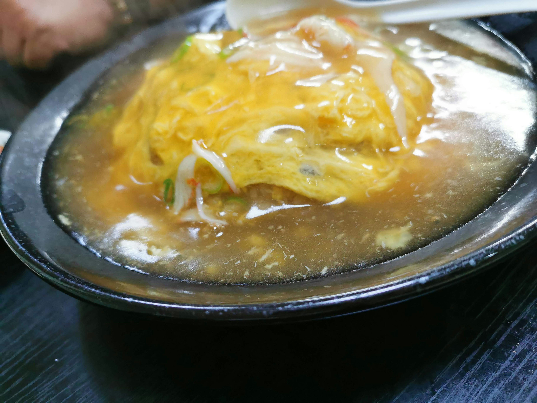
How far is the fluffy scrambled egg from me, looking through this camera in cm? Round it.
24 cm

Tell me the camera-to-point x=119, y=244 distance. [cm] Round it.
23 cm

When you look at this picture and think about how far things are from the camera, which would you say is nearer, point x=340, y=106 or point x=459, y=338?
Point x=459, y=338

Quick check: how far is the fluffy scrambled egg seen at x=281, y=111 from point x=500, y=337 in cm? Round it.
12 cm

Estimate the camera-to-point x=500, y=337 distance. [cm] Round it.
20 cm

